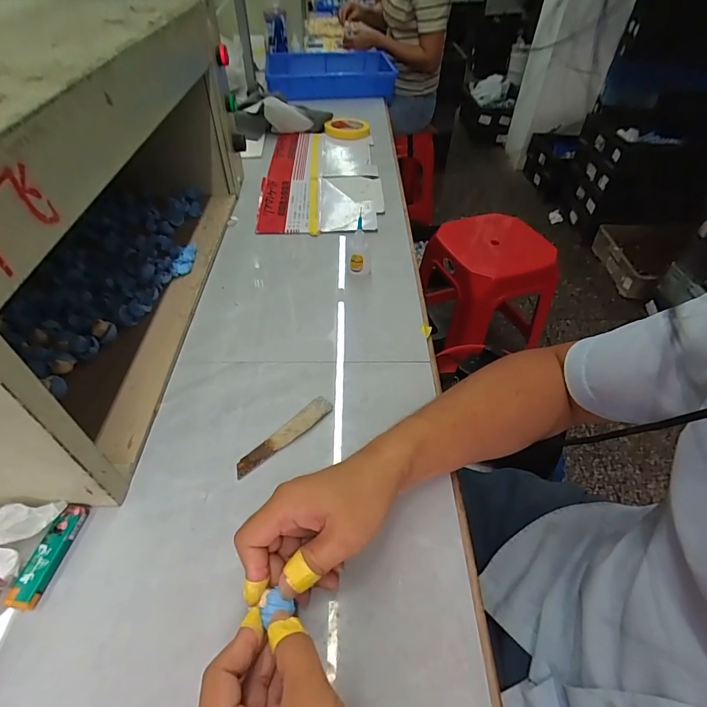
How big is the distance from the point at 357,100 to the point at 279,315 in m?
0.854

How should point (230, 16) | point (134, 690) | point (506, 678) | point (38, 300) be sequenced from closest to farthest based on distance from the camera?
point (134, 690) < point (506, 678) < point (38, 300) < point (230, 16)

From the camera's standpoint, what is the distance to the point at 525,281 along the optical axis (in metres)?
1.079

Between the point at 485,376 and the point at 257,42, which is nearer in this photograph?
the point at 485,376

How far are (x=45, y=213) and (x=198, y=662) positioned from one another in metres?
0.334

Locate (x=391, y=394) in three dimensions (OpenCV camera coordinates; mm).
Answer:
(43, 47, 465)

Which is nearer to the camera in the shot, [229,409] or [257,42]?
[229,409]

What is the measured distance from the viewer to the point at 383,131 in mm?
967

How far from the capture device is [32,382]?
26.5 centimetres

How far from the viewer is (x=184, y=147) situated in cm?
66.5

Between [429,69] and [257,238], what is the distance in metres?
1.232

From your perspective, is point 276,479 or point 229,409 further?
point 229,409

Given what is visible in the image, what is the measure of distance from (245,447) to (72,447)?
5.95 inches

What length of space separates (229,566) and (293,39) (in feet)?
4.659

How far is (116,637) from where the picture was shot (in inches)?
12.08

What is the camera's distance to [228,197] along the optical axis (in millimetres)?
727

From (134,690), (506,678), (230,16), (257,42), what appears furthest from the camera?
(257,42)

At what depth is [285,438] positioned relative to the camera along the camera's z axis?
41.7 cm

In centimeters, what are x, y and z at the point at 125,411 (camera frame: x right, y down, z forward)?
(-23.8, 6.1, 42.6)

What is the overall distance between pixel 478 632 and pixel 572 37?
248.3 centimetres

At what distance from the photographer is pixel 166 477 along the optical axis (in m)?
0.395

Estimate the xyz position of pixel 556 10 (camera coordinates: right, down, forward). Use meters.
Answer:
(0.884, -1.493, 1.780)

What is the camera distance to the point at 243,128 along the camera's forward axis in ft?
3.129
